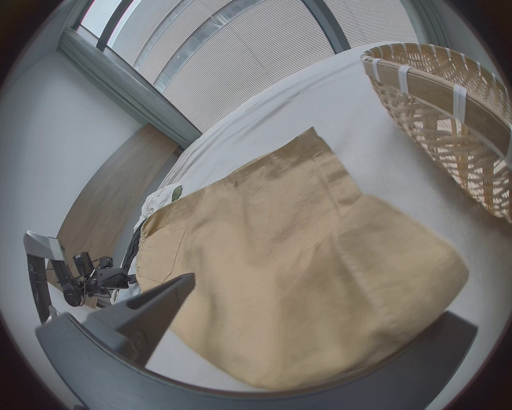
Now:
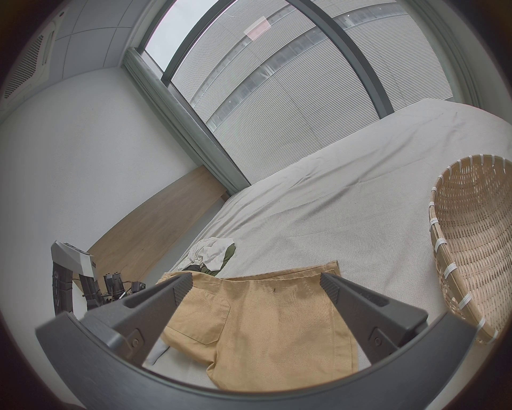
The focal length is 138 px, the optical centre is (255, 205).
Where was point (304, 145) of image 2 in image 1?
[255, 84]
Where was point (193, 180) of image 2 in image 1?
[140, 140]
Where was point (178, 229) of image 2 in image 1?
[133, 194]
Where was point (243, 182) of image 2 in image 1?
[194, 133]
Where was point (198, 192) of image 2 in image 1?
[148, 152]
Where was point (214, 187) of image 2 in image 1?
[164, 144]
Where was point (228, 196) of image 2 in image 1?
[181, 151]
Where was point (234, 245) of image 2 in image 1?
[180, 187]
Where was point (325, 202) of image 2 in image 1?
[264, 117]
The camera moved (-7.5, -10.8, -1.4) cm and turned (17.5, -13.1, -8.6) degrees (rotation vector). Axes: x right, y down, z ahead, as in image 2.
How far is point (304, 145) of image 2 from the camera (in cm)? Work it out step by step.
In image 1: (255, 84)
Lens distortion: too large to triangulate
Estimated depth ≈ 106.5 cm
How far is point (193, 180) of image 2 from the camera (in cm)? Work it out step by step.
In image 1: (140, 140)
Lens distortion: too large to triangulate
Estimated depth ≈ 126.5 cm
